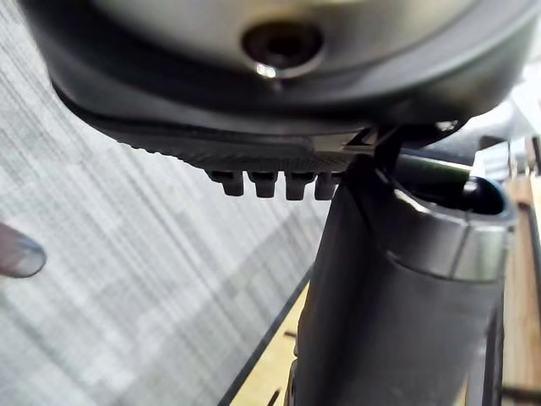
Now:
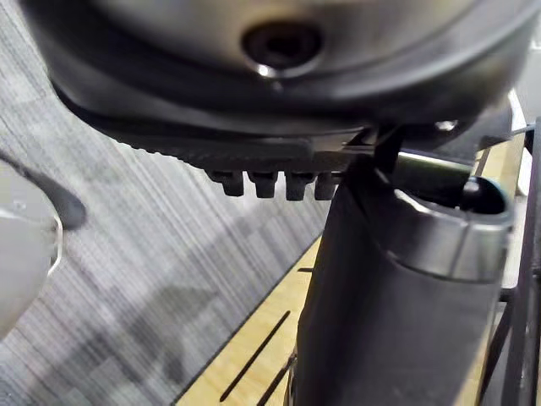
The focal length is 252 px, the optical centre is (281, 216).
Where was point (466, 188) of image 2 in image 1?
on the gripper
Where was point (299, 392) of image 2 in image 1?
on the gripper
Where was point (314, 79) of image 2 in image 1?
on the gripper
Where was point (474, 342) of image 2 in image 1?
on the gripper
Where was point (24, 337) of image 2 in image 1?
out of view
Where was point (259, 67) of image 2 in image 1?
moved
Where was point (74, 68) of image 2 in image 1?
on the gripper
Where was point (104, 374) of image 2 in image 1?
out of view
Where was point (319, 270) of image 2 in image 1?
on the gripper
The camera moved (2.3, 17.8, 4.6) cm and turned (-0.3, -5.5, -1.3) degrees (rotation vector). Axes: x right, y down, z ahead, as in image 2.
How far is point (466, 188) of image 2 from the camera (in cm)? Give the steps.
In image 1: it moves with the camera, so can't triangulate
Depth: about 5.6 cm
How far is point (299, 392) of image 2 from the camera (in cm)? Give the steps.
In image 1: it moves with the camera, so can't triangulate
Depth: about 7.3 cm
